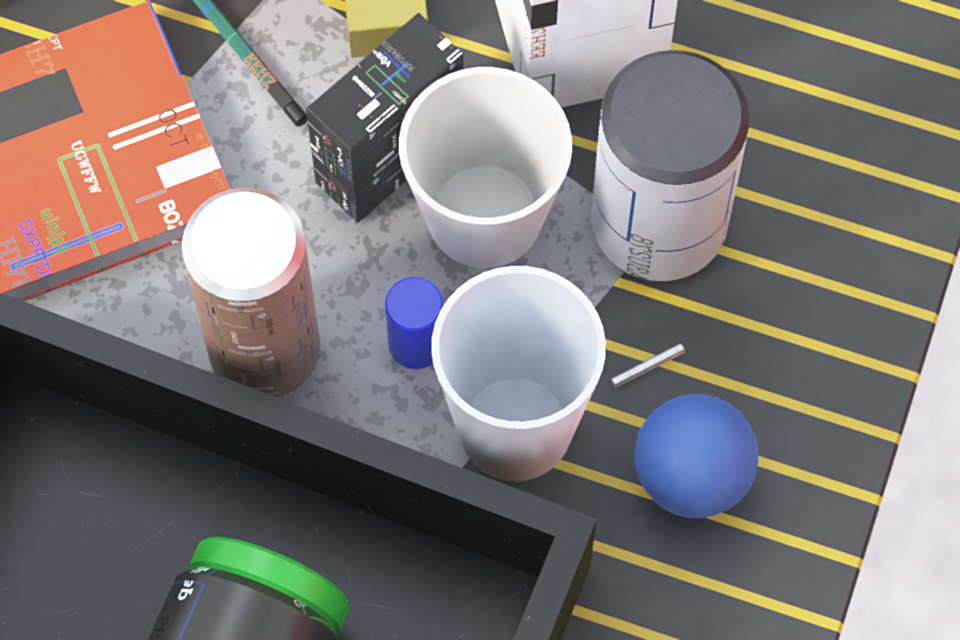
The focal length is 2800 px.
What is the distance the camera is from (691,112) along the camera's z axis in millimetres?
1241

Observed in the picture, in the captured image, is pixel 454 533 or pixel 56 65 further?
pixel 56 65

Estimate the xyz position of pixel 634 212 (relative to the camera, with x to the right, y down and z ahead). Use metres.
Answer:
(0.070, -0.049, 1.273)

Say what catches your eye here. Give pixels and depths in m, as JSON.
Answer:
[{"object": "can", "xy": [253, 290], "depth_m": 1.198}]

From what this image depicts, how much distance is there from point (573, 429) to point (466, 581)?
0.296ft

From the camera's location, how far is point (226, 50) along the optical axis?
4.554ft

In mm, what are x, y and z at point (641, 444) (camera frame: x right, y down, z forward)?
(73, 57, 1271)

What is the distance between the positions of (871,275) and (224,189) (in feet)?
1.027

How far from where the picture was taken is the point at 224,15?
1.390 metres

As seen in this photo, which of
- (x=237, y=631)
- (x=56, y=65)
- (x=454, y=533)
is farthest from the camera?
(x=56, y=65)

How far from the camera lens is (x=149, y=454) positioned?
1.308 metres

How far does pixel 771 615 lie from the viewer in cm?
128.3

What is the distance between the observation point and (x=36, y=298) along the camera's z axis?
134.0 cm

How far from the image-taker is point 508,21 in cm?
136.5

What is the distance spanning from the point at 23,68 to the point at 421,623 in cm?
33.7

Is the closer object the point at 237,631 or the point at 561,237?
the point at 237,631

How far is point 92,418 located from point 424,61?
0.229 meters

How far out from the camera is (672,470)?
1.256 metres
